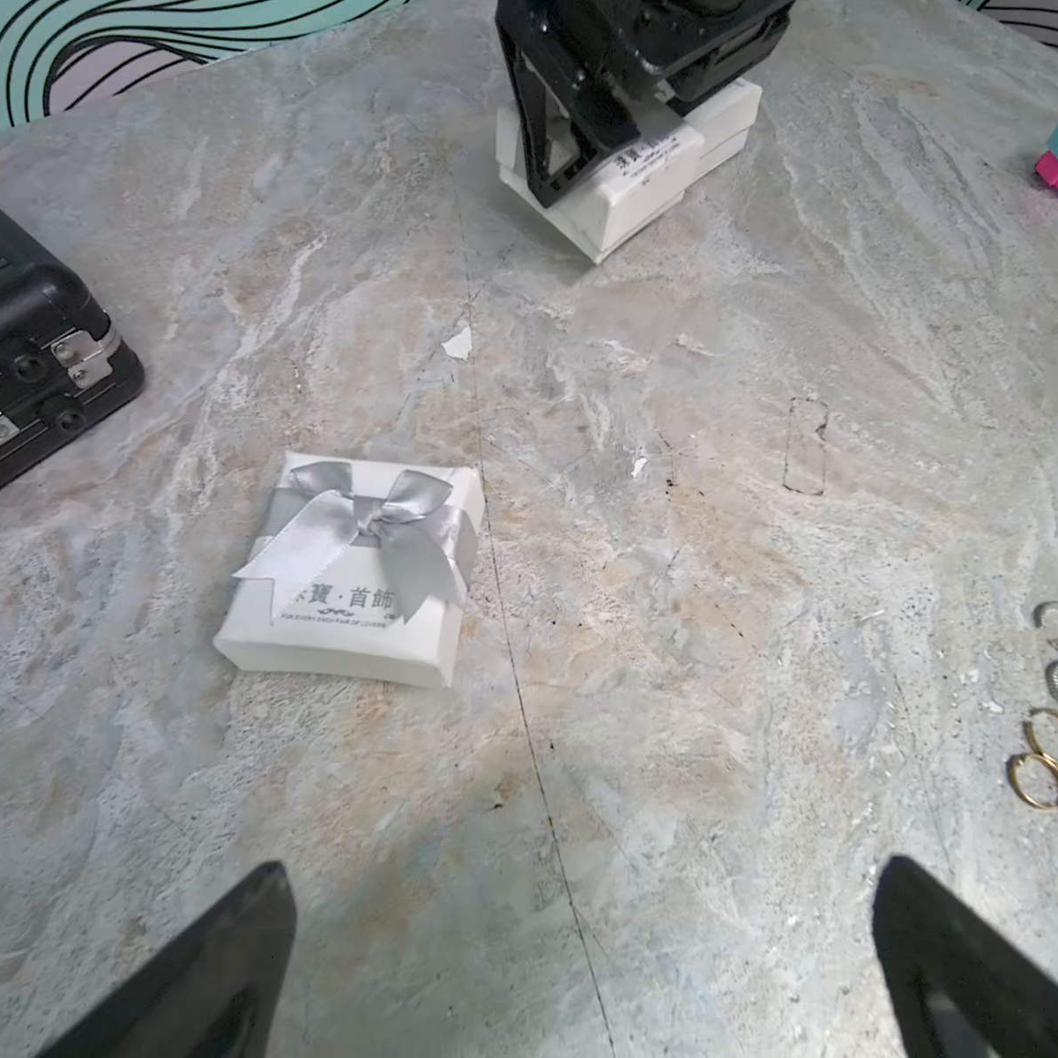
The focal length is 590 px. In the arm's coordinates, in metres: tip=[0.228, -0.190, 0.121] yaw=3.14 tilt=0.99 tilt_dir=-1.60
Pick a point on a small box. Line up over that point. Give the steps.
Small box: pixel (339, 633)
Spot straight below the gripper: (571, 890)
Offset right in the image ≈ -0.077 m
Offset up in the image ≈ 0.068 m
Image right, in the arm's axes = (cos(yaw), sin(yaw)) = (cos(3.14), sin(3.14)) = (-1.000, 0.002)
Image up, in the arm's axes = (-sin(yaw), cos(yaw)) = (-0.002, -1.000)
Move = offset right × image right + offset up × image up = -0.077 × (-1.000, 0.002) + 0.068 × (-0.002, -1.000) = (0.077, -0.068) m
Target = tip + move = (0.228, -0.190) + (0.077, -0.068) = (0.305, -0.258) m
Length of the move = √(0.077² + (-0.068)²) = 0.103 m
Lined up already (within 0.02 m)? 0.103 ≥ 0.02, so no
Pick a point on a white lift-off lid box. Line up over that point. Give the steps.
White lift-off lid box: pixel (644, 178)
Spot straight below the gripper: (571, 890)
Offset right in the image ≈ 0.033 m
Offset up in the image ≈ 0.285 m
Image right, in the arm's axes = (cos(yaw), sin(yaw)) = (cos(3.14), sin(3.14)) = (-1.000, 0.002)
Image up, in the arm's axes = (-sin(yaw), cos(yaw)) = (-0.002, -1.000)
Move = offset right × image right + offset up × image up = 0.033 × (-1.000, 0.002) + 0.285 × (-0.002, -1.000) = (-0.034, -0.285) m
Target = tip + move = (0.228, -0.190) + (-0.034, -0.285) = (0.194, -0.475) m
Length of the move = √((-0.034)² + (-0.285)²) = 0.287 m
Lined up already (within 0.02 m)? 0.287 ≥ 0.02, so no
